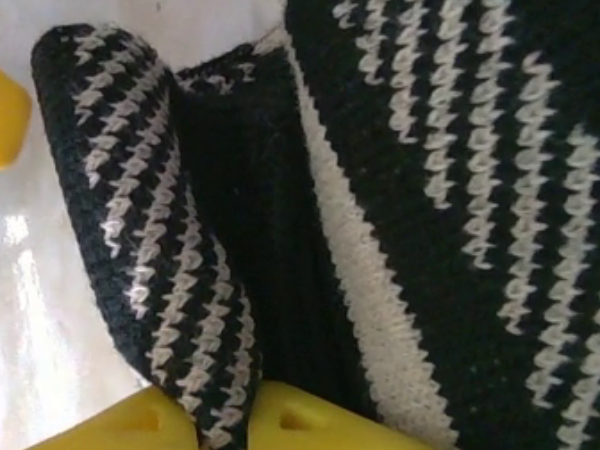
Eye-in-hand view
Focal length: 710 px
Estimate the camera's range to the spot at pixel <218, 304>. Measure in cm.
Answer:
8.5 centimetres
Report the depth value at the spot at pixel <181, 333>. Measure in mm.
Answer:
81 millimetres
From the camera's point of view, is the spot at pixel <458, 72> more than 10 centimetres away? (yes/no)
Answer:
No
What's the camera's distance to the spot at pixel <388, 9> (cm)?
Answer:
7.9 centimetres
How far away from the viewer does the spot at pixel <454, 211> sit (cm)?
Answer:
7.9 centimetres
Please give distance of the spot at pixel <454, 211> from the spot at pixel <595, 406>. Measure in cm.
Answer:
2.3 centimetres
